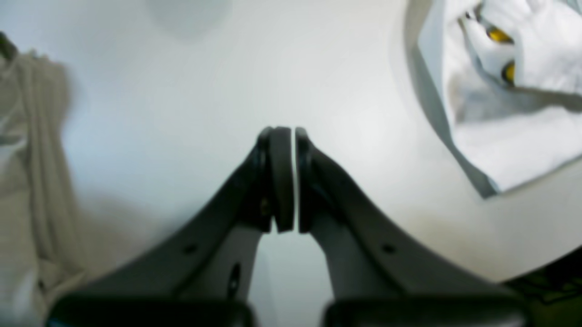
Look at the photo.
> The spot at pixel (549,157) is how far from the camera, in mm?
229 mm.
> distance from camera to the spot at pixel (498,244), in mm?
Approximately 219 mm.
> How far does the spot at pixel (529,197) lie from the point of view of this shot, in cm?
Estimated at 23.1 cm.
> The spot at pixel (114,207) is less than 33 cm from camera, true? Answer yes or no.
Yes.
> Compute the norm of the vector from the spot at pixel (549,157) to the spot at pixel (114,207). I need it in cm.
It comes to 38.0 cm.
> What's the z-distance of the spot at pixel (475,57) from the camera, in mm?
Close to 232 mm.
